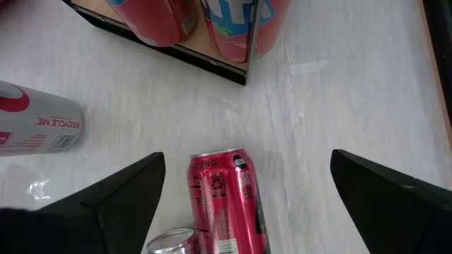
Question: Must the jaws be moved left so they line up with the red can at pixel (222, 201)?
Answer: yes

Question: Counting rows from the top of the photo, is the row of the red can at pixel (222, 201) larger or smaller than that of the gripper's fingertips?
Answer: larger

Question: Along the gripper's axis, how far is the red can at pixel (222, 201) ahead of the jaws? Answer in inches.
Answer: 2.2

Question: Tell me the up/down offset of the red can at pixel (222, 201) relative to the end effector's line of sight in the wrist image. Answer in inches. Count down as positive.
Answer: +2.5

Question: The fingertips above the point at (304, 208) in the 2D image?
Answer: yes

